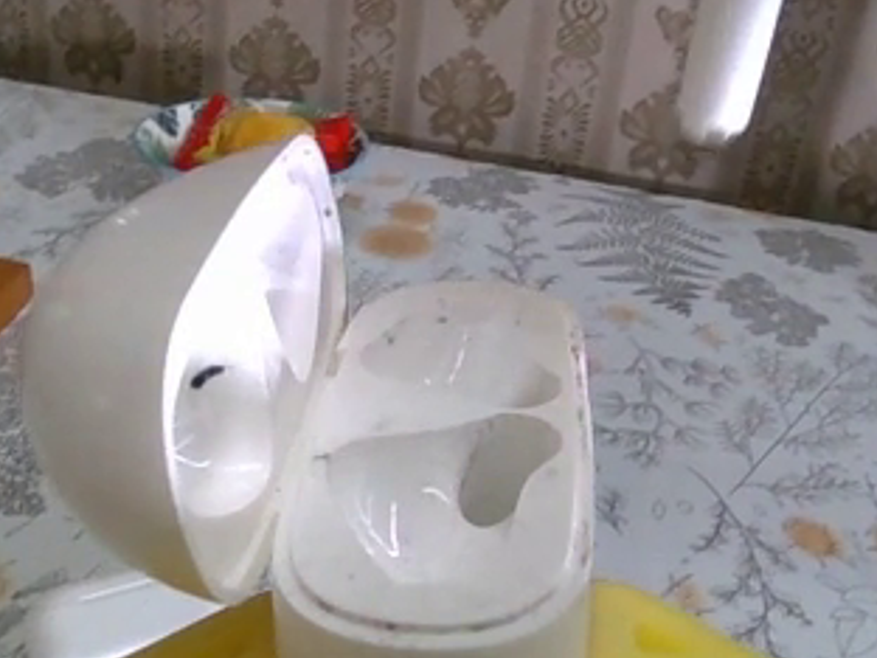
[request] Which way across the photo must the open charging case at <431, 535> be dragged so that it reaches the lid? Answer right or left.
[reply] left
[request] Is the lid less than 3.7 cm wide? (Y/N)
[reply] Y
